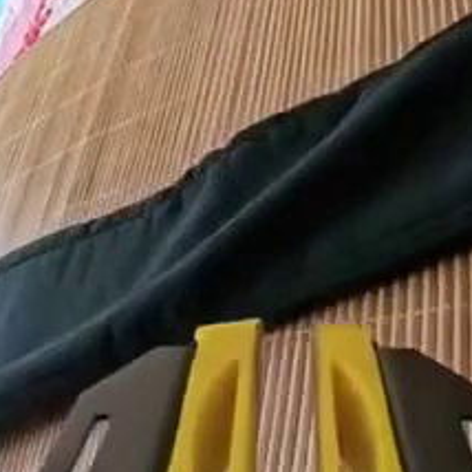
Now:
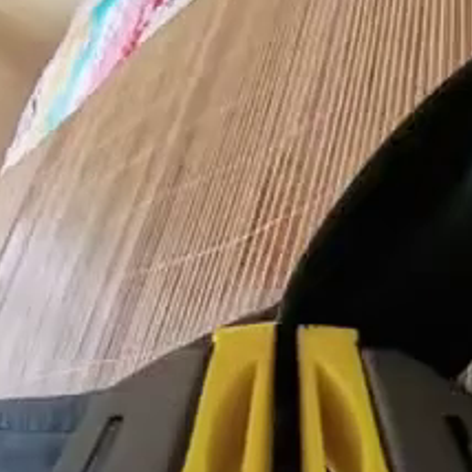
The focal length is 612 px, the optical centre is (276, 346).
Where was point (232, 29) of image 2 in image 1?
[141, 26]
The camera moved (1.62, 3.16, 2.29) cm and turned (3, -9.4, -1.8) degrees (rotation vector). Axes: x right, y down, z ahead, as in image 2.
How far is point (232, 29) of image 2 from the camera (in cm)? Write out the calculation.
Match in image 1: (141, 26)
Lens distortion: too large to triangulate
Depth by eye: about 69.2 cm
